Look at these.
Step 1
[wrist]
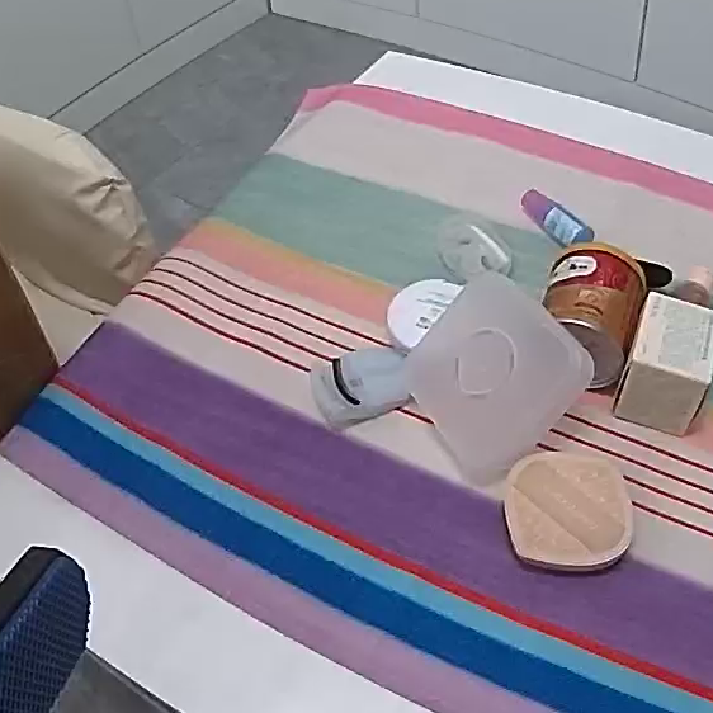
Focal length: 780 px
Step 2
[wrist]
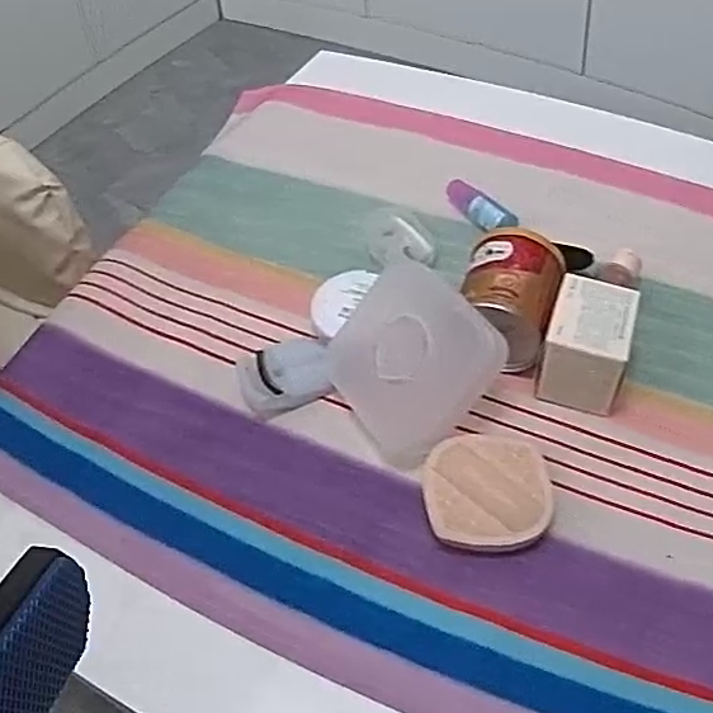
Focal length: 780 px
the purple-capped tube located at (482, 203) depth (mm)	513
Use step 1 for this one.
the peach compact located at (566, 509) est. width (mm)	63
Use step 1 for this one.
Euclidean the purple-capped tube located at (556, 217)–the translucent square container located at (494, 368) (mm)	160
